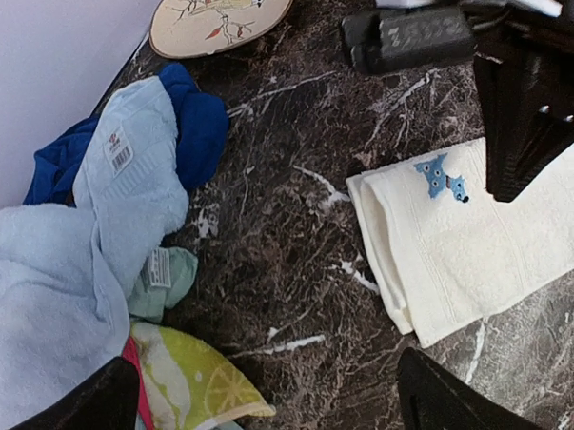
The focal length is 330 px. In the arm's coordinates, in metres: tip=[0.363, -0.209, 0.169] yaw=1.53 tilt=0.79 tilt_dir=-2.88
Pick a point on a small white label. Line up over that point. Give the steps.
Small white label: at (118, 149)
Spot straight below the gripper: (325, 334)
Gap right in the image ~ -0.171 m
Gap up in the image ~ 0.159 m
Image right, in the arm's axes = (cos(yaw), sin(yaw)) = (cos(1.53), sin(1.53)) = (0.041, 0.999)
Image up, in the arm's axes = (-sin(yaw), cos(yaw)) = (-0.999, 0.041)
Move = gap right * image right + gap up * image up = -0.171 * (0.041, 0.999) + 0.159 * (-0.999, 0.041) = (-0.166, -0.164) m
Goal = tip + move = (0.363, -0.209) + (-0.166, -0.164) = (0.197, -0.373) m
Distance to move = sqrt((-0.166)**2 + (-0.164)**2) = 0.233 m
Already lined up (within 0.02 m)? 0.233 >= 0.02, so no
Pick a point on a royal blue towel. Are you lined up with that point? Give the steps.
Royal blue towel: at (203, 121)
Spot straight below the gripper: (325, 334)
Gap right in the image ~ -0.095 m
Gap up in the image ~ 0.185 m
Image right, in the arm's axes = (cos(yaw), sin(yaw)) = (cos(1.53), sin(1.53)) = (0.041, 0.999)
Image up, in the arm's axes = (-sin(yaw), cos(yaw)) = (-0.999, 0.041)
Move = gap right * image right + gap up * image up = -0.095 * (0.041, 0.999) + 0.185 * (-0.999, 0.041) = (-0.189, -0.087) m
Goal = tip + move = (0.363, -0.209) + (-0.189, -0.087) = (0.174, -0.296) m
Distance to move = sqrt((-0.189)**2 + (-0.087)**2) = 0.208 m
Lined up (within 0.02 m)? 0.208 >= 0.02, so no
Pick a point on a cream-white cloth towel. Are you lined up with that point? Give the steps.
Cream-white cloth towel: at (454, 254)
Spot straight below the gripper: (325, 334)
Gap right in the image ~ 0.103 m
Gap up in the image ~ 0.051 m
Image right, in the arm's axes = (cos(yaw), sin(yaw)) = (cos(1.53), sin(1.53)) = (0.041, 0.999)
Image up, in the arm's axes = (-sin(yaw), cos(yaw)) = (-0.999, 0.041)
Move = gap right * image right + gap up * image up = 0.103 * (0.041, 0.999) + 0.051 * (-0.999, 0.041) = (-0.047, 0.105) m
Goal = tip + move = (0.363, -0.209) + (-0.047, 0.105) = (0.316, -0.104) m
Distance to move = sqrt((-0.047)**2 + 0.105**2) = 0.115 m
Lined up (within 0.02 m)? 0.115 >= 0.02, so no
